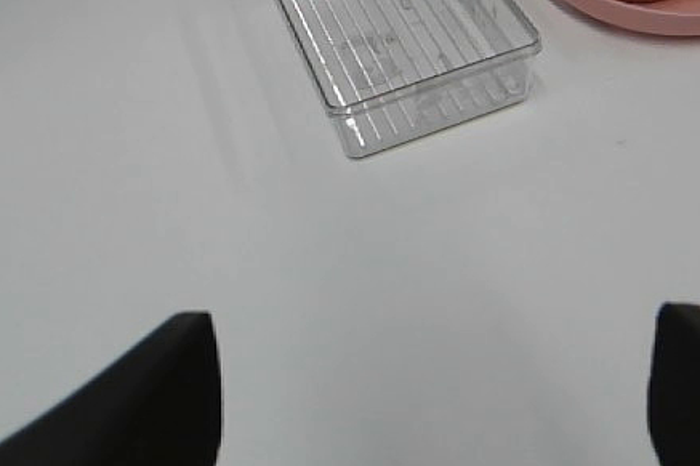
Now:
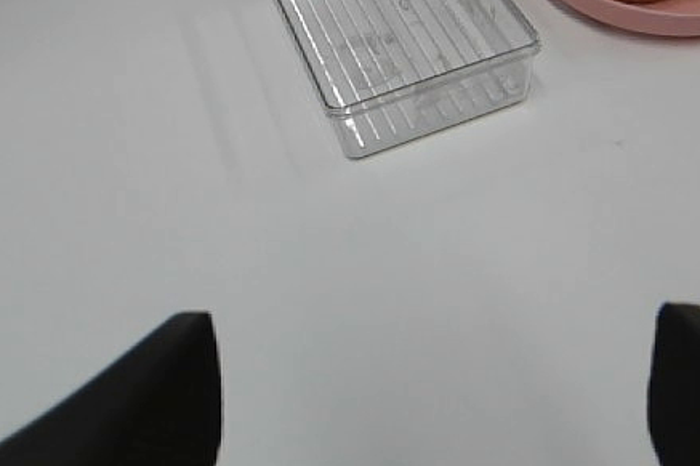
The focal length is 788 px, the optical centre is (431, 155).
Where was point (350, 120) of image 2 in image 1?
[350, 120]
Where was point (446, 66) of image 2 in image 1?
[447, 65]
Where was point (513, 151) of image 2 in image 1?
[514, 151]
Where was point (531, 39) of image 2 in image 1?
[531, 38]
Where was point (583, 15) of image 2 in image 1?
[585, 14]
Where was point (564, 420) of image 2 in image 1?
[565, 420]
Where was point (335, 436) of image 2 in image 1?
[336, 436]
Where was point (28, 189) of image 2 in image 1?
[28, 189]
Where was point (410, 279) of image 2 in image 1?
[411, 279]
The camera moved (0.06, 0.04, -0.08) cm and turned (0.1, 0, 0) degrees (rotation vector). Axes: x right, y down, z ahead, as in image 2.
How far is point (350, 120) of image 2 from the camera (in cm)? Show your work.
In image 1: (350, 120)
Lens distortion: small
Without the rotation = (350, 120) rotated by (-0.1, 0, 0) degrees = (350, 121)
Parallax in y = 121 - 120 = 1 px, too small to triangulate
Depth by eye ≈ 44.6 cm
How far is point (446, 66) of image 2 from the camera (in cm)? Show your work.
In image 1: (447, 65)
Lens distortion: small
Without the rotation = (447, 65) rotated by (-0.1, 0, 0) degrees = (447, 66)
Parallax in x = 447 - 446 = 1 px, too small to triangulate
Depth by eye ≈ 52.2 cm
